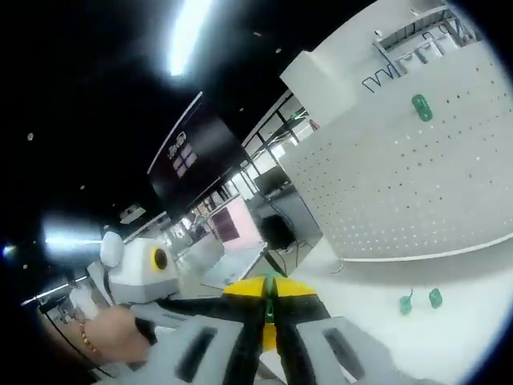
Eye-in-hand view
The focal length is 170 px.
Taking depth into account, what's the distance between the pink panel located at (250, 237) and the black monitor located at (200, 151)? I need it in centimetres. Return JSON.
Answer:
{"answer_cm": 41.5}
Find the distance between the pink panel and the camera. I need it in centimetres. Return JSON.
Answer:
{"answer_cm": 72.6}
